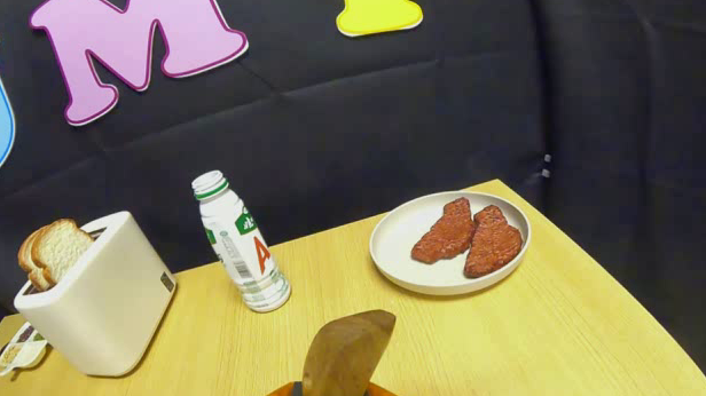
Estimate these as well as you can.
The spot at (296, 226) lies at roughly 27.5 inches from the camera.
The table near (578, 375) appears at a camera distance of 9.1 inches.
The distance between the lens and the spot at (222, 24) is 20.5 inches.
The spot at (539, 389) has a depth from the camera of 9.2 inches.
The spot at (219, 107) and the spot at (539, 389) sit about 24.5 inches from each other.
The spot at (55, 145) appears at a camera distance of 20.0 inches.
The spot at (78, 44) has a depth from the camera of 17.8 inches.
